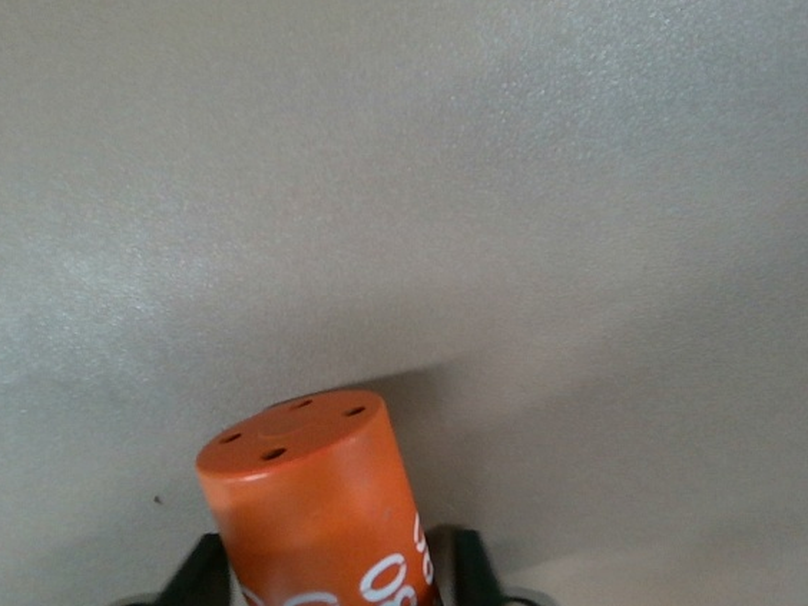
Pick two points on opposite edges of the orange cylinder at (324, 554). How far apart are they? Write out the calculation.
Real size ≈ 4.2 cm
Edges: (239, 580), (420, 525)
Apparent size = sqrt((420 - 239)^2 + (580 - 525)^2) = 189 px
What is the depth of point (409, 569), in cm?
12.5
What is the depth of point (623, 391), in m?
0.144
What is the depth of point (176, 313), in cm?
14.6
